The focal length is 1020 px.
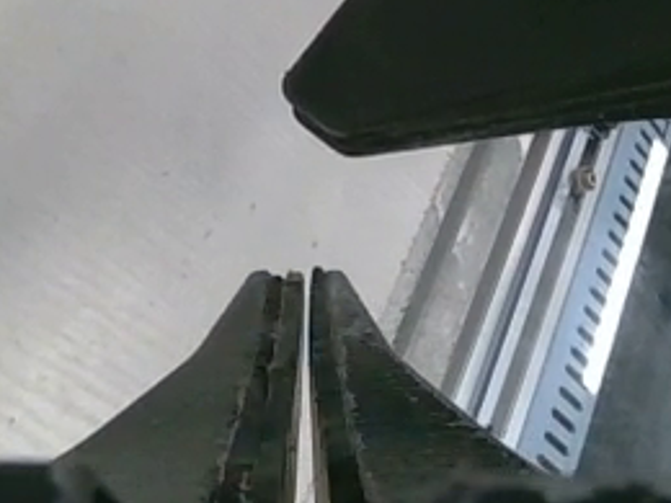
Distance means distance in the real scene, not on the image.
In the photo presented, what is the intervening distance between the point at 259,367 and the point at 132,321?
0.723 ft

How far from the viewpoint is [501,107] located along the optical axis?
13.5 centimetres

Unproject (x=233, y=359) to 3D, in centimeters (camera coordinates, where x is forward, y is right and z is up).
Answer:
(10.7, -1.1, -1.1)

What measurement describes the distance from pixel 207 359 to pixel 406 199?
302 millimetres

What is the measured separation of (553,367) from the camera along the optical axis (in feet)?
1.474

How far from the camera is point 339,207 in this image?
381mm

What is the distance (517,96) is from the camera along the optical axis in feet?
0.441

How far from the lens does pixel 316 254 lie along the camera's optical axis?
1.218 ft

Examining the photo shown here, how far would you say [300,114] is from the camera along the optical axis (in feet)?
0.464

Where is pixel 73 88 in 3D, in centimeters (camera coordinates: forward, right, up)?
(31.7, -8.4, 5.2)

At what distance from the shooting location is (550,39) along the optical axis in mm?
133

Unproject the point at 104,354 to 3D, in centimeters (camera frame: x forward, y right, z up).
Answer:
(31.4, -7.1, -3.1)

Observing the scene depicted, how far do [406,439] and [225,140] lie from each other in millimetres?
276

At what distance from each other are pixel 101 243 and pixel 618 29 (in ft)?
0.714

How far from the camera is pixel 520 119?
0.458 ft

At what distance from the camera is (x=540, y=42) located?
0.133 metres

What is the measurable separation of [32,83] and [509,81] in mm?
212

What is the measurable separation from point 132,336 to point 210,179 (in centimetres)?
6.1
